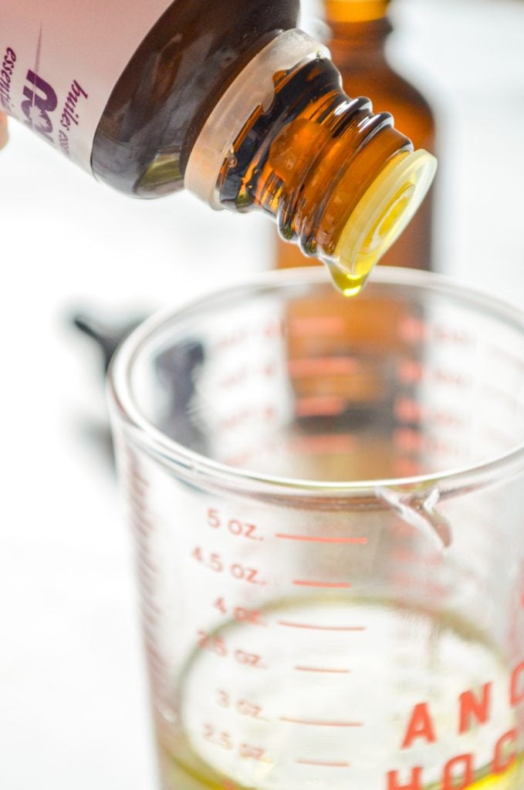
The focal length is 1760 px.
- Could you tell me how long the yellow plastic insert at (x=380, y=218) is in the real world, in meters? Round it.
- Looks like 0.02 m.
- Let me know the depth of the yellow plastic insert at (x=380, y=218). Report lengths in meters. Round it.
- Roughly 0.21 m from the viewpoint.
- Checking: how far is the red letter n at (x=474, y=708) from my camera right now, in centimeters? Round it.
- Close to 23 cm.
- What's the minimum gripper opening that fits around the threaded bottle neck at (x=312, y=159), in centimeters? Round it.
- About 2 cm.
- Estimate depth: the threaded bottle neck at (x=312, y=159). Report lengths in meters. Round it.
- It's roughly 0.21 m from the lens.
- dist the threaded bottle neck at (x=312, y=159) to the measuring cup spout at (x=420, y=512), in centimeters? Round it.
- It comes to 4 cm.
